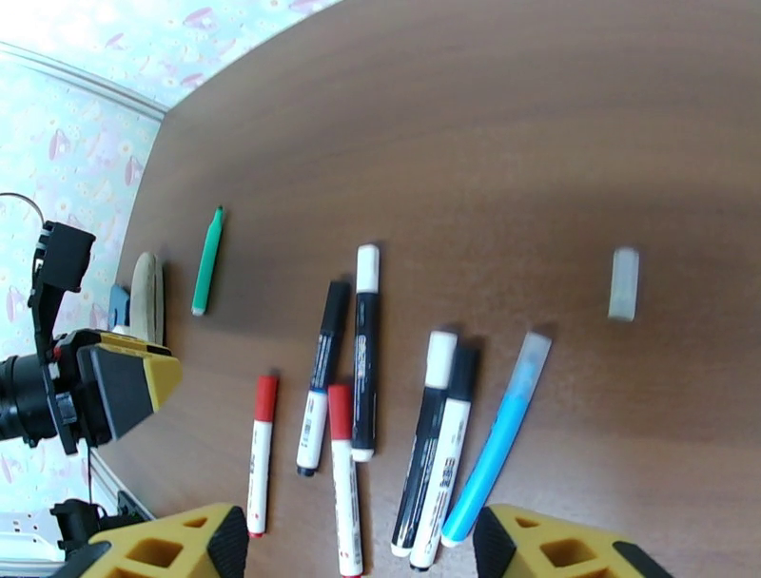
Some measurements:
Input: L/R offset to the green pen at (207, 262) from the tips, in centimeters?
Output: left by 17.6
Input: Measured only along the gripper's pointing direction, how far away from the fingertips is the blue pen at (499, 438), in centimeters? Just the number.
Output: 9.4
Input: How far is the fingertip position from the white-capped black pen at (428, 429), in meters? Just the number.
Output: 0.145
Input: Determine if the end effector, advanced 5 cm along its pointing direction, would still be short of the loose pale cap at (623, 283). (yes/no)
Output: yes
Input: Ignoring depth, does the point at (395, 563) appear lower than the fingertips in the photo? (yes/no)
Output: yes
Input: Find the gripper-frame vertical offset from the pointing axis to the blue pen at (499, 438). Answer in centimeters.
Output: down by 6.7
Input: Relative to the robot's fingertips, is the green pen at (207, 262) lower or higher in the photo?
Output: higher
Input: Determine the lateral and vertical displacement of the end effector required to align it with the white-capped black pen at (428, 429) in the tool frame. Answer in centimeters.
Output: right by 3.2, down by 7.8
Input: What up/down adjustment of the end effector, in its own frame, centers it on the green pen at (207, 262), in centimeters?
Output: down by 4.6
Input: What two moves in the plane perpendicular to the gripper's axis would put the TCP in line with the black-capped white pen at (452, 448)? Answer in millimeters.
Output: right by 45, down by 81
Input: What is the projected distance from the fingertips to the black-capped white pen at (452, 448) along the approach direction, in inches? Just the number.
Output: 4.1
